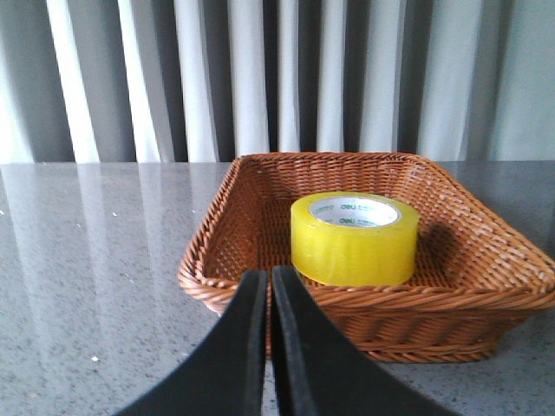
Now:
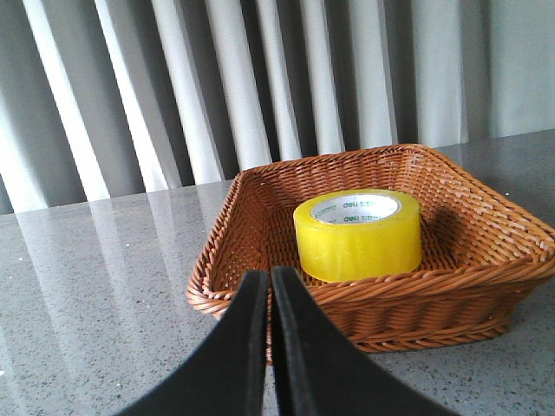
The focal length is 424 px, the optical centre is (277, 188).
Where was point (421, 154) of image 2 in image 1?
[422, 166]
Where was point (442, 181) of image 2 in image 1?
[442, 196]
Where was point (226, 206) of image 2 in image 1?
[223, 190]
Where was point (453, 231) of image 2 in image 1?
[448, 248]
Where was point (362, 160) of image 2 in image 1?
[363, 164]
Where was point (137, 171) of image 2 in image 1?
[131, 139]
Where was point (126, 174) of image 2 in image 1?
[119, 141]
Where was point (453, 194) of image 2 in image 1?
[451, 211]
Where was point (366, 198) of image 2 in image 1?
[365, 203]
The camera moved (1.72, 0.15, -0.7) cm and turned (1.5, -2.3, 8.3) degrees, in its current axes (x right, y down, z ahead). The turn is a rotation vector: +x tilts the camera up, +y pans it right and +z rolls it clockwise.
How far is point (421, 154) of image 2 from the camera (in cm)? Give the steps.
In image 1: (422, 166)
Lens distortion: small
With the camera's turn undone = (422, 166) rotated by (-1.5, 2.3, -8.3) degrees = (437, 155)
Disparity in x = 437 - 421 = 16 px
Pixels from centre = 437 - 277 = 160 px
Depth = (focal length · move right - pixels from centre · move ahead) / disparity = (424 · 1.72 - 160 · (-0.7)) / 16 = (729.28 - (-112)) / 16 = 841.28 / 16 = 52.6 cm
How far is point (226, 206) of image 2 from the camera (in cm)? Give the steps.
In image 1: (223, 190)
Lens distortion: small
With the camera's turn undone = (223, 190) rotated by (-1.5, 2.3, -8.3) degrees = (242, 208)
Disparity in x = 242 - 226 = 16 px
Pixels from centre = 242 - 277 = -35 px
Depth = (focal length · move right - pixels from centre · move ahead) / disparity = (424 · 1.72 - (-35) · (-0.7)) / 16 = (729.28 - 24.5) / 16 = 704.78 / 16 = 44.0 cm
